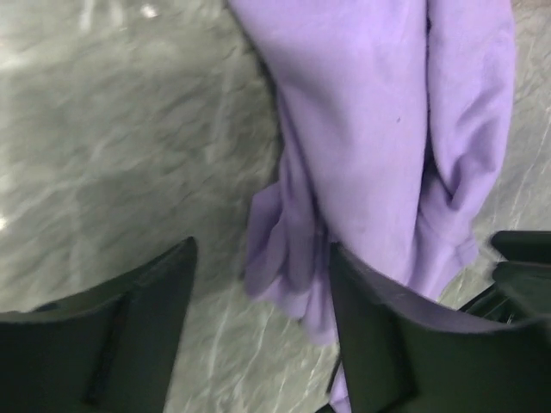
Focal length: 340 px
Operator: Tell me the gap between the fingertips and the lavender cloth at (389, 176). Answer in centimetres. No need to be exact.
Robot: 7
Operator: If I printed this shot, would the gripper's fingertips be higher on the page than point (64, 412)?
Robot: yes
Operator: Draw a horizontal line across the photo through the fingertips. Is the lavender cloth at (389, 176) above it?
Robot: yes
